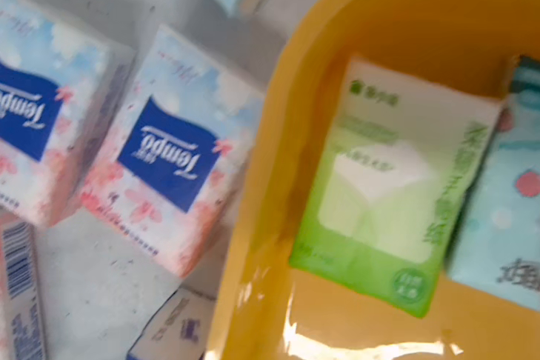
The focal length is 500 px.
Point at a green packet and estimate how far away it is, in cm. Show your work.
Pixel: (409, 133)
Edge pixels: (352, 289), (426, 81)
Span in pixels = sqrt((426 - 352)^2 + (289 - 81)^2) = 221 px
Actual span ≈ 6.9 cm
Depth = focal length * actual span / span in pixels = 500 * 6.9 / 221 = 15.6 cm
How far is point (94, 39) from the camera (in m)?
0.183
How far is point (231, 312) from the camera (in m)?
0.144
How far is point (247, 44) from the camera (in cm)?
19.8
